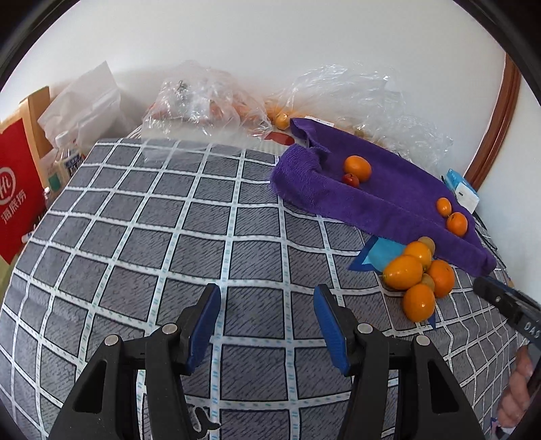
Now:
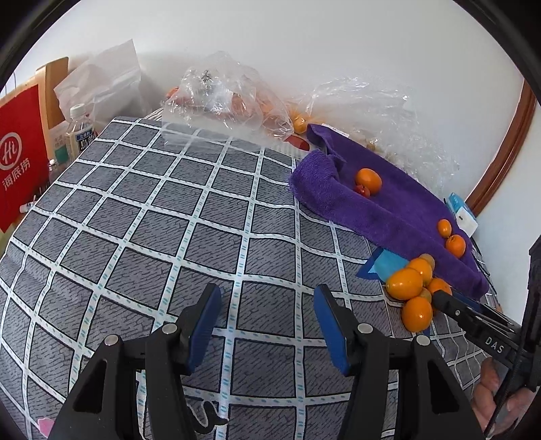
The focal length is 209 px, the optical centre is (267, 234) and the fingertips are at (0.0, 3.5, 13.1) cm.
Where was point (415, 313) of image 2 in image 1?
[417, 302]
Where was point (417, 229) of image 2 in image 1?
[411, 213]
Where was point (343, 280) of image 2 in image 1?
[334, 276]
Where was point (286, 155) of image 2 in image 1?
[269, 153]
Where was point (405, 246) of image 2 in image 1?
[400, 232]
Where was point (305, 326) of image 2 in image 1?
[295, 327]
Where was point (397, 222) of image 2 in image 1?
[389, 208]
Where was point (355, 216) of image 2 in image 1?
[343, 207]
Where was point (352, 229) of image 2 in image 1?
[342, 220]
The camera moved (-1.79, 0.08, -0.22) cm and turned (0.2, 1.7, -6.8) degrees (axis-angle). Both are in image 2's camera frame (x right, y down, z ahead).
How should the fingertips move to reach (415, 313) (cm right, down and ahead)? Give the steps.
Same point in image 1: (417, 302)
Lens distortion: too large to triangulate
Depth by eye ~ 13.4 cm
Right of the camera ~ 12.5 cm
Down from the camera ~ 6.7 cm
From the fingertips = (right, down, depth) - fingertips = (12.5, 6.7, 13.4) - (0.0, 3.5, 13.1) = (12.5, 3.2, 0.3) cm
Between the fingers? no
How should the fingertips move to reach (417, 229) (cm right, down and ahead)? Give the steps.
Same point in image 1: (411, 213)
Lens distortion: too large to triangulate
Depth by eye ~ 18.6 cm
Right of the camera ~ 16.5 cm
Down from the camera ~ -0.5 cm
From the fingertips = (right, down, depth) - fingertips = (16.5, -0.5, 18.6) - (0.0, 3.5, 13.1) = (16.5, -4.0, 5.5) cm
Between the fingers? no
